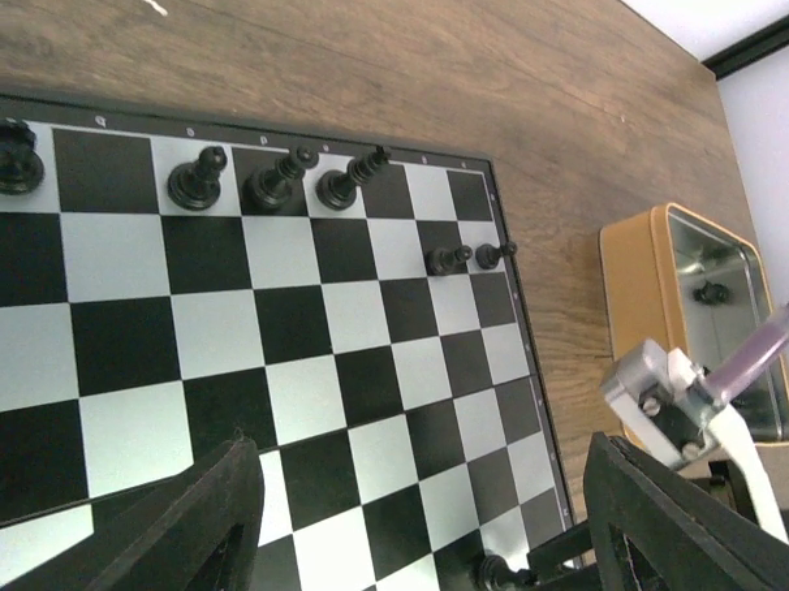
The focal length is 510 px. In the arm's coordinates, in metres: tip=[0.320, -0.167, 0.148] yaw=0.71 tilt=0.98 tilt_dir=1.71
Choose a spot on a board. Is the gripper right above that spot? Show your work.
Board: at (169, 331)
Where the gripper would land: (219, 466)
Offset right in the picture ≈ -0.023 m
Offset up in the picture ≈ 0.046 m
Picture right, in the arm's axes = (cos(yaw), sin(yaw)) = (cos(0.71), sin(0.71)) = (0.758, 0.652)
Picture up, in the arm's axes = (-sin(yaw), cos(yaw)) = (-0.652, 0.758)
Move = offset right * picture right + offset up * picture up = -0.023 * (0.758, 0.652) + 0.046 * (-0.652, 0.758) = (-0.047, 0.020) m
New position = tip + move = (0.320, -0.167) + (-0.047, 0.020) = (0.273, -0.147) m
Length of the move = sqrt((-0.047)^2 + 0.020^2) = 0.051 m
Lined up (within 0.02 m)? 0.051 >= 0.02, so no
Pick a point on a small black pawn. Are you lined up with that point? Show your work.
Small black pawn: at (192, 181)
Where the gripper would land: (219, 466)
Offset right in the picture ≈ -0.027 m
Offset up in the picture ≈ 0.102 m
Picture right, in the arm's axes = (cos(yaw), sin(yaw)) = (cos(0.71), sin(0.71)) = (0.758, 0.652)
Picture up, in the arm's axes = (-sin(yaw), cos(yaw)) = (-0.652, 0.758)
Move = offset right * picture right + offset up * picture up = -0.027 * (0.758, 0.652) + 0.102 * (-0.652, 0.758) = (-0.087, 0.060) m
New position = tip + move = (0.320, -0.167) + (-0.087, 0.060) = (0.233, -0.107) m
Length of the move = sqrt((-0.087)^2 + 0.060^2) = 0.106 m
Lined up (within 0.02 m)? 0.106 >= 0.02, so no
